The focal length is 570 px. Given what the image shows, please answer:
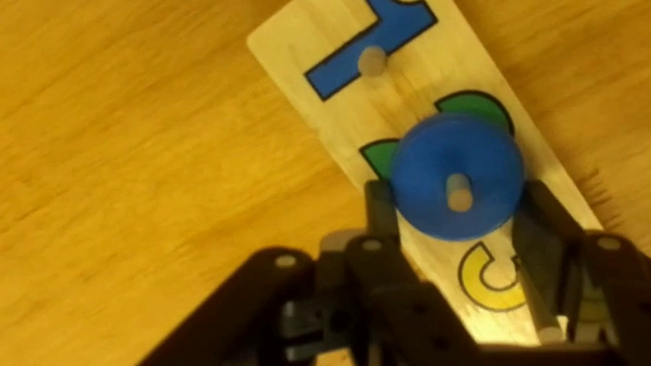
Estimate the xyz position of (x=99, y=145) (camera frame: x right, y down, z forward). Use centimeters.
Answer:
(-7.6, -1.3, 19.8)

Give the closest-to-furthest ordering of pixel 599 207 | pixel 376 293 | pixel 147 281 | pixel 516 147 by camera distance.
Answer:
1. pixel 376 293
2. pixel 516 147
3. pixel 599 207
4. pixel 147 281

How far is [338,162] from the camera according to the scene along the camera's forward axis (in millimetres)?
182

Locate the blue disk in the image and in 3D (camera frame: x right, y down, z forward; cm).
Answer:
(437, 147), at (3.1, -1.0, 15.7)

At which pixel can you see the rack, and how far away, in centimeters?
[297, 33], 16.7 centimeters

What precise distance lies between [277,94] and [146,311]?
10.1 cm

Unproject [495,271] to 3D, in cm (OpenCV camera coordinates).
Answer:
(5.6, 2.9, 18.6)

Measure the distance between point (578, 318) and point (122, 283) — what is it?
161 mm

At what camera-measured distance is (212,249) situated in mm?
208

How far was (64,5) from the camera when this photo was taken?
18.0 centimetres

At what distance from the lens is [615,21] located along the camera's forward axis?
6.28 inches

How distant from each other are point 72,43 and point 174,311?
10.2cm

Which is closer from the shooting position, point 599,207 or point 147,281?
point 599,207

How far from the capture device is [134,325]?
0.742ft

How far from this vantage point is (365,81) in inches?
6.67

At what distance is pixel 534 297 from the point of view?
6.77 inches

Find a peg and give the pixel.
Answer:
[546,333]

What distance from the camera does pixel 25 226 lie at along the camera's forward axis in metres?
0.215

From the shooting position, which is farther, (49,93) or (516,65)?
(49,93)
